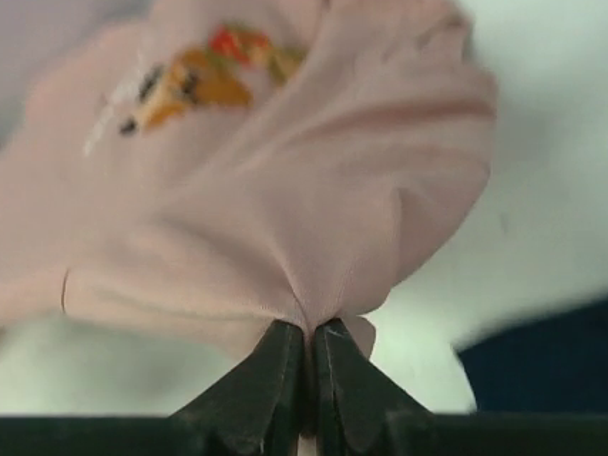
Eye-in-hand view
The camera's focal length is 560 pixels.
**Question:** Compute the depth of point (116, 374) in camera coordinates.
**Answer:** 63.5 cm.

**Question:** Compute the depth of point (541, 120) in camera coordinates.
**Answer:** 45.1 cm.

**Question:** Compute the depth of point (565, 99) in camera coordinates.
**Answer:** 44.5 cm.

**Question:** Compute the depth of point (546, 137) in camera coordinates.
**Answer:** 44.8 cm.

